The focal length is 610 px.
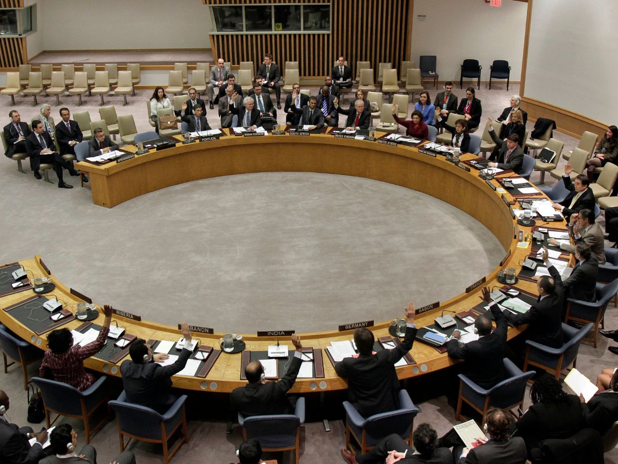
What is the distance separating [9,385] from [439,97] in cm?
1026

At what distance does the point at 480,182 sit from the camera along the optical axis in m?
9.25

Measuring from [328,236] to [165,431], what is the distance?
15.4 feet

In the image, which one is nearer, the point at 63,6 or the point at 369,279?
the point at 369,279

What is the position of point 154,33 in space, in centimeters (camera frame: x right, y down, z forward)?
(-485, -620, 1898)

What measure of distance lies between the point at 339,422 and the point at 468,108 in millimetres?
8579

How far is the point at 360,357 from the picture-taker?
515cm

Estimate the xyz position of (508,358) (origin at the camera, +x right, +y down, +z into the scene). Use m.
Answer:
(1.95, 1.24, 6.01)

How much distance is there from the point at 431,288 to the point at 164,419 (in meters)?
4.10

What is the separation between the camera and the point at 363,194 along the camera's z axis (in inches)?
423

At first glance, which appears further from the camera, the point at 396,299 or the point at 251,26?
the point at 251,26

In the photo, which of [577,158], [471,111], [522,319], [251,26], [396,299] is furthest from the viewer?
[251,26]

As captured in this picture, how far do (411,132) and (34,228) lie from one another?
22.2 feet

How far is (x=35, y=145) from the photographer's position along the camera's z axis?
11.0 meters

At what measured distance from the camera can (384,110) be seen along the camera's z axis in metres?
12.5

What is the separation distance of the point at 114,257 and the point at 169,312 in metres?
1.73

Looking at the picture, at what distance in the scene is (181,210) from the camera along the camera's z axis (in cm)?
1015

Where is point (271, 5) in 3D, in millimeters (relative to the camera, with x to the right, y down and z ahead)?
(-1049, -6317, 16995)

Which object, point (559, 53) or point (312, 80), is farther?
point (312, 80)

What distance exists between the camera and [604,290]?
6.78 meters

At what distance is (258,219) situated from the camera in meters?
9.77

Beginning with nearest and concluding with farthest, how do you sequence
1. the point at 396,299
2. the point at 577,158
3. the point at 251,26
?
1. the point at 396,299
2. the point at 577,158
3. the point at 251,26

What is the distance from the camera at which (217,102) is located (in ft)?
45.9
